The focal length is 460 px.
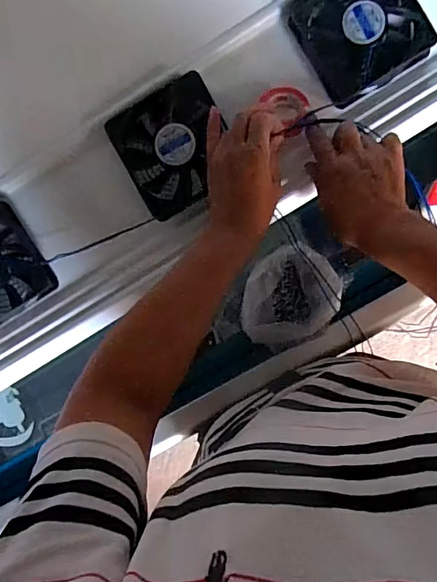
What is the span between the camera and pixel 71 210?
563 mm

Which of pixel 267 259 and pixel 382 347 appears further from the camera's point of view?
pixel 382 347

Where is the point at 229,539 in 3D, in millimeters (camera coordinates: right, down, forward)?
(5, 120, 214)

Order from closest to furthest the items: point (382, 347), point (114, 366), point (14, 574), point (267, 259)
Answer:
point (14, 574) → point (114, 366) → point (267, 259) → point (382, 347)

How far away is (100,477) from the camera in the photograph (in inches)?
10.84

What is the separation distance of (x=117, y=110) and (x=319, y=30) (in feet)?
0.79

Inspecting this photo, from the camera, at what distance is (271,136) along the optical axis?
1.655ft

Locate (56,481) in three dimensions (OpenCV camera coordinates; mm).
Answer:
(-99, 117, 280)

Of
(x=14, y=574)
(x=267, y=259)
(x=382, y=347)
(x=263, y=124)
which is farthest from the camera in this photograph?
(x=382, y=347)

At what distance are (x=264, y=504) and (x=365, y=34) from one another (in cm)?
49.3

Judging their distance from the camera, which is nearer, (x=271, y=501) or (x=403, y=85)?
(x=271, y=501)

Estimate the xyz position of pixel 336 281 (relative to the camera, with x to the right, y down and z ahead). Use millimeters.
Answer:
(134, -9, 524)

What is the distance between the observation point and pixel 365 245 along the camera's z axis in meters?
0.44

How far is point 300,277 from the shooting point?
53.3cm

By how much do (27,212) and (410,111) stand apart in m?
0.46

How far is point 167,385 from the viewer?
393 millimetres

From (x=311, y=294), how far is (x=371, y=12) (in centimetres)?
30.4

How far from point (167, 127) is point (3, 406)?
1.323ft

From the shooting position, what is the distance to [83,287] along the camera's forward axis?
55.9cm

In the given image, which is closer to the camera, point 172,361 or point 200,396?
point 172,361

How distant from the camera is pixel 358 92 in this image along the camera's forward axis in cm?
53.4

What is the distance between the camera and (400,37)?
521 mm

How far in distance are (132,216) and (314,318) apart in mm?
240
